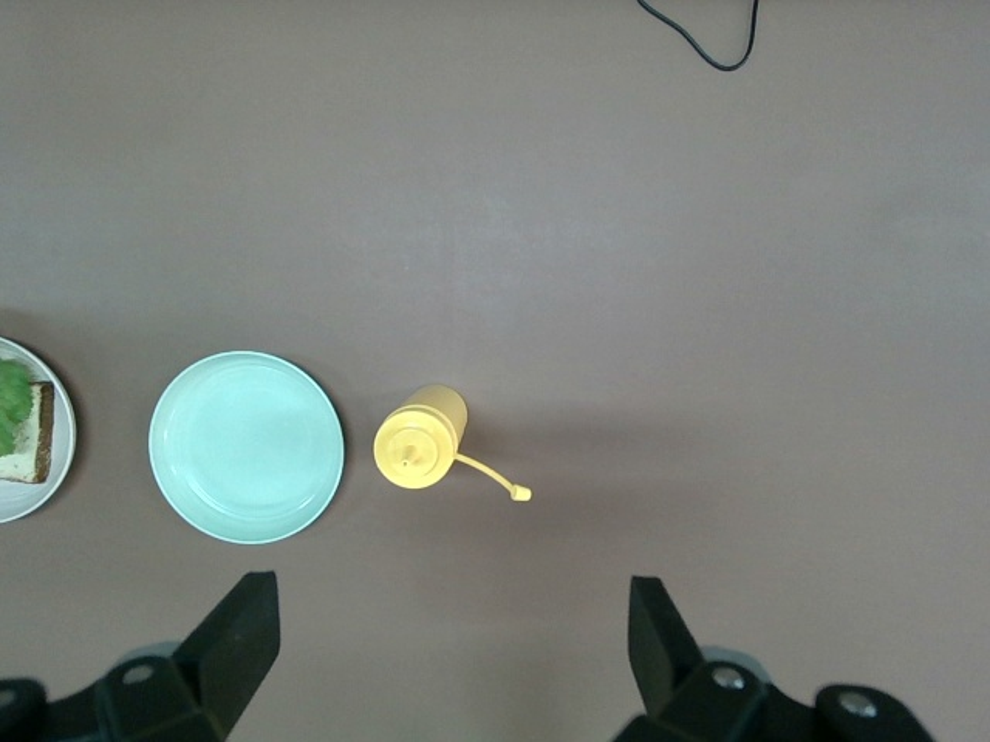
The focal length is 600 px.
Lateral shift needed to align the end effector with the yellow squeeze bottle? left 4.7 centimetres
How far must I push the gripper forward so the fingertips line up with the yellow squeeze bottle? 28.5 centimetres
